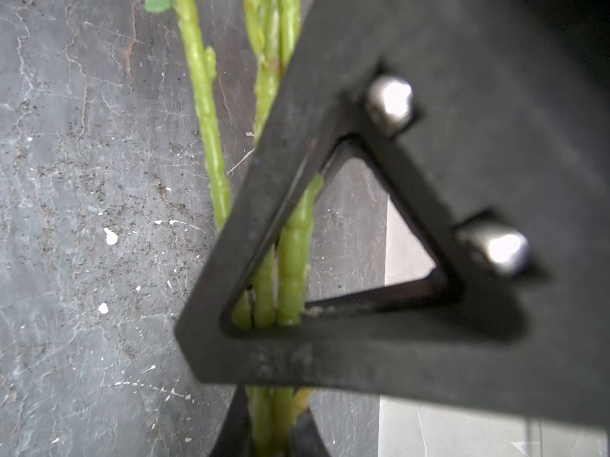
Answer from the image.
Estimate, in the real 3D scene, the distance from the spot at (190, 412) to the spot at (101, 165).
22.1 cm.
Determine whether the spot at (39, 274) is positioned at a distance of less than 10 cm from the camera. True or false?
False.
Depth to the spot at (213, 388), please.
25.0 cm.
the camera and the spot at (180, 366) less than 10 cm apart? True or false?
False.
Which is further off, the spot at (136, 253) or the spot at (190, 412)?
The spot at (190, 412).
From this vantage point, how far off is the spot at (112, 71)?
19.0 cm.
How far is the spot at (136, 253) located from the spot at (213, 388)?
15.0 cm.
